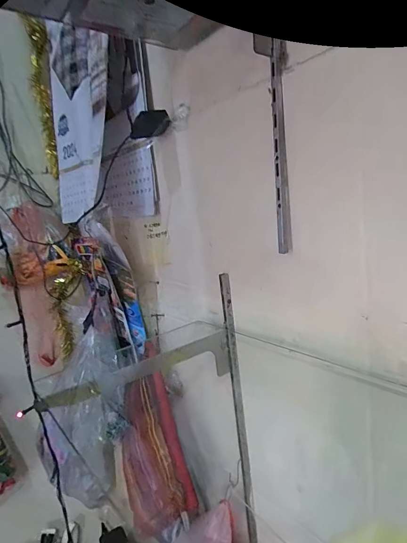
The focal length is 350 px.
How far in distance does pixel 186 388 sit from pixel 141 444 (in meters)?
0.124

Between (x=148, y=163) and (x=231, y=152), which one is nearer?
(x=231, y=152)

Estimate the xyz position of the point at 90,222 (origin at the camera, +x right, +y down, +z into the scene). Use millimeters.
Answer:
(-230, -101, 724)

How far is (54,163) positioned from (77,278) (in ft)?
0.945

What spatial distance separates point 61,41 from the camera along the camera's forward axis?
2.475ft

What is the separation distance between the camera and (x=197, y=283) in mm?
573

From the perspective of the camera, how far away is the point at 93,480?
2.378 ft

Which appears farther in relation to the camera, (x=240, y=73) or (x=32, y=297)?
(x=32, y=297)

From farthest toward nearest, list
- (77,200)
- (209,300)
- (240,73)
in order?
(77,200) → (209,300) → (240,73)

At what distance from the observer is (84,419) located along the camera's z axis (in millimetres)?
706

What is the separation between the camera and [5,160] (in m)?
0.808

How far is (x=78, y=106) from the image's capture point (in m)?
0.731

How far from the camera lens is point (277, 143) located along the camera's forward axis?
372 mm

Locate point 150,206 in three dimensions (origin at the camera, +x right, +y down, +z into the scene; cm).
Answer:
(-9.1, -11.3, 61.3)

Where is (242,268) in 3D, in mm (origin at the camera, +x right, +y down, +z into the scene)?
(54, -4, 487)

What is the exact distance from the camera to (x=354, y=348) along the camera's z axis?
361mm

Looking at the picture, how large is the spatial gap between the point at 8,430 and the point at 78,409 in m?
0.274

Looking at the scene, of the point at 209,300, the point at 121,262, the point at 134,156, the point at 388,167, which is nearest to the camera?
the point at 388,167

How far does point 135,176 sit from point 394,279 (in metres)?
0.465

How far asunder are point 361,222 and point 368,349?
0.124m

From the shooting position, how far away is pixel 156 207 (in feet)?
1.973

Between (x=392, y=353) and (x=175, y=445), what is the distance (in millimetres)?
397
